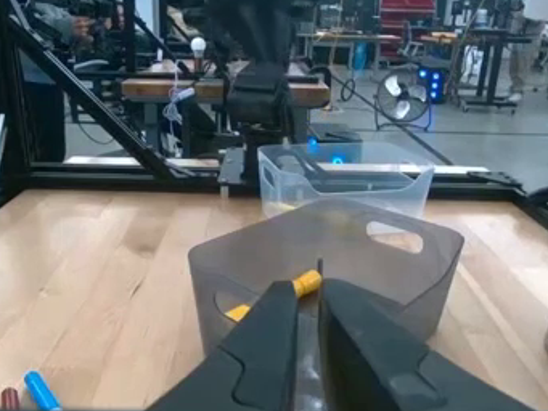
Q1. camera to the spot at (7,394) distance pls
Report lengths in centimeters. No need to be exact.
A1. The depth is 33 cm.

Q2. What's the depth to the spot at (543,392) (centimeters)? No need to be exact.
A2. About 37 cm.

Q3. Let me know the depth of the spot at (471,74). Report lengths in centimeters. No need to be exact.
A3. 445 cm or so.

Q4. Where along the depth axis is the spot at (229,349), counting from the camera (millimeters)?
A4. 74 mm.

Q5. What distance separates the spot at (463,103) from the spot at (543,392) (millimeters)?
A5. Somewhere around 4574 mm.

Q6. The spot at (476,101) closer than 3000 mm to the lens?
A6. No.

